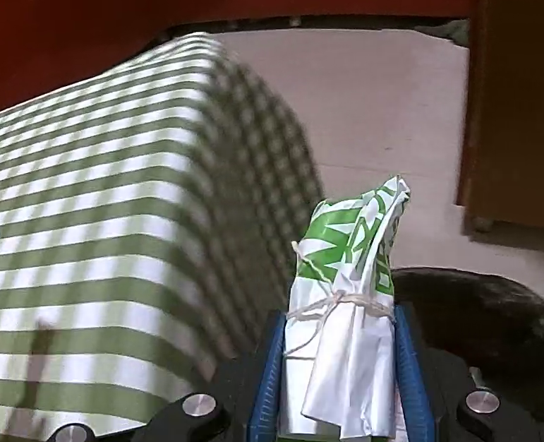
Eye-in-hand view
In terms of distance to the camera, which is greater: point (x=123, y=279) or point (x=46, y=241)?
point (x=46, y=241)
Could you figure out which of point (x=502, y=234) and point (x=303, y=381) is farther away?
point (x=502, y=234)
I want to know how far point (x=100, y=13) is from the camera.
about 1576 mm
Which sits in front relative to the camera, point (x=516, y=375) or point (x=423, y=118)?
point (x=516, y=375)
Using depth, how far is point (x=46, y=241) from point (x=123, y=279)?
about 74 mm
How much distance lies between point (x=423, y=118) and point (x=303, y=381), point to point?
about 1203 mm
